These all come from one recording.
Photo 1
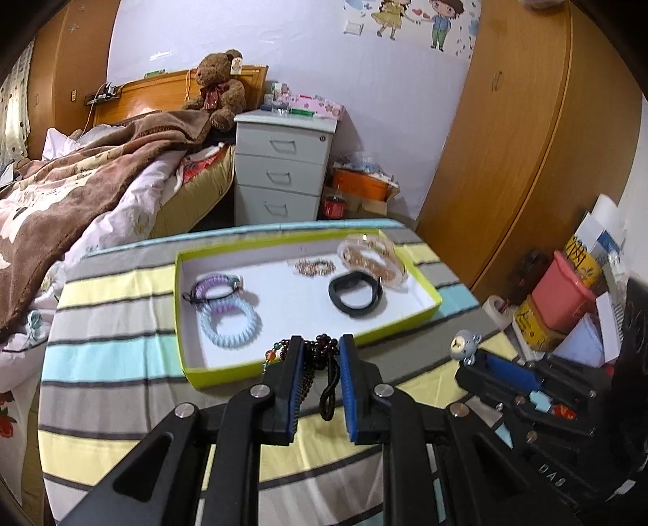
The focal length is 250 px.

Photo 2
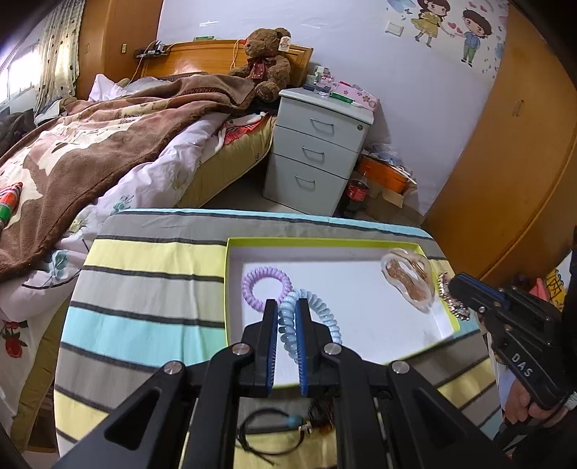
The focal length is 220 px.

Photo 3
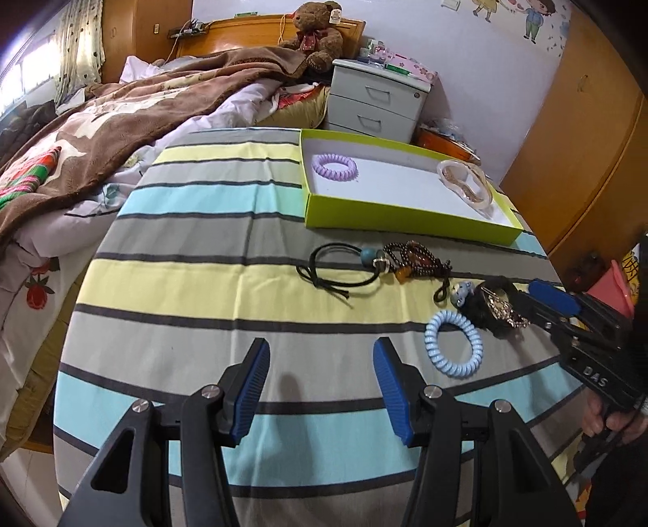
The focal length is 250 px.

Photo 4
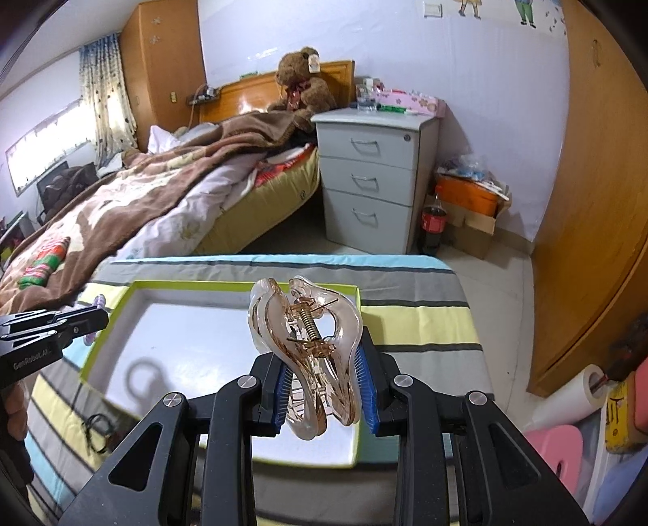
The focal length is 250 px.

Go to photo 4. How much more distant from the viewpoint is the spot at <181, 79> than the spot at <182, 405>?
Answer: 128.8 centimetres more distance.
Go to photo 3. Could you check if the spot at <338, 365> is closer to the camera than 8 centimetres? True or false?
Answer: false
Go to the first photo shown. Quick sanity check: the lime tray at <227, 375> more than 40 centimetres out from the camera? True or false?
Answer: false
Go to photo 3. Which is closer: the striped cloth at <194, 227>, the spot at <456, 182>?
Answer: The striped cloth at <194, 227> is nearer.
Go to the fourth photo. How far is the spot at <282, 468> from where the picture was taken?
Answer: Its depth is about 13.6 centimetres.
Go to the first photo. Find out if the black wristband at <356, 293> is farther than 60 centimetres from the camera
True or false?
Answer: false
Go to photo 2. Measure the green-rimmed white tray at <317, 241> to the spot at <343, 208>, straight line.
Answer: Best guess: 95.0 centimetres.
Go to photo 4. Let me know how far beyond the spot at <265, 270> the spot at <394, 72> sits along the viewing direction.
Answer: 58.2 centimetres more distance.
